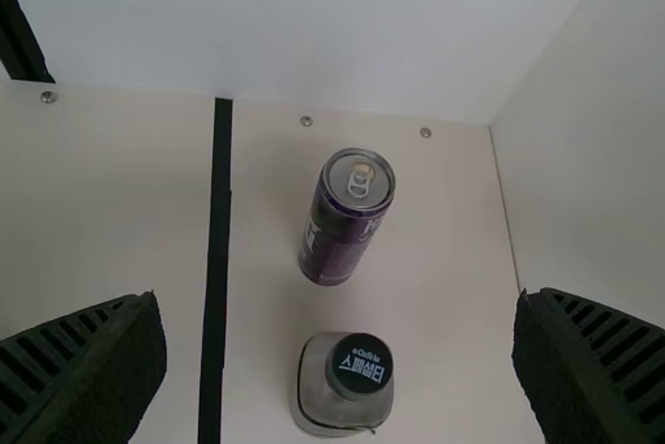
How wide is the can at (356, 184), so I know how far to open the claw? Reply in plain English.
5.3 centimeters wide.
